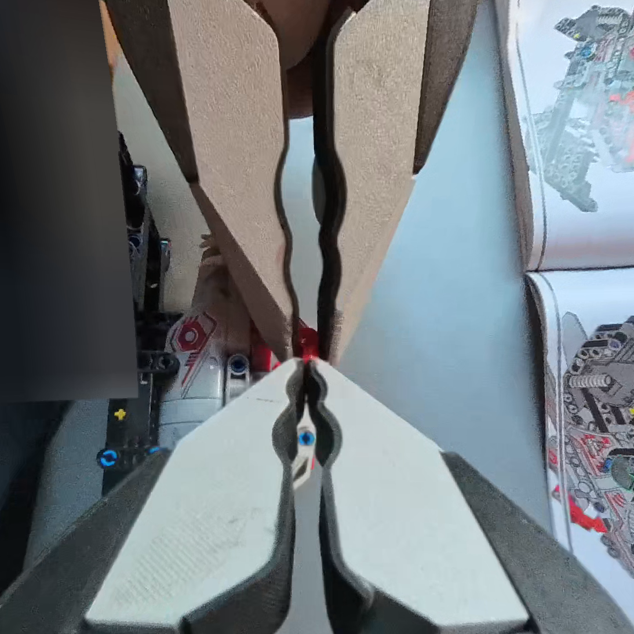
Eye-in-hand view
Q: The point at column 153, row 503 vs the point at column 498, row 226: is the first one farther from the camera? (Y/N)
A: N.
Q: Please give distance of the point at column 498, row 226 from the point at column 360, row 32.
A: 5.4 inches.
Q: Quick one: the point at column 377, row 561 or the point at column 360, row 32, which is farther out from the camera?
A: The point at column 360, row 32.
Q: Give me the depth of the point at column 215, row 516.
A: 3.0 inches.
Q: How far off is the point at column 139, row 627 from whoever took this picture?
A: 2.2 inches.
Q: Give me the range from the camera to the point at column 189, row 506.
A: 3.0 inches.
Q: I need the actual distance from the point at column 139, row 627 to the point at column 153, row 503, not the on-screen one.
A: 0.9 inches.
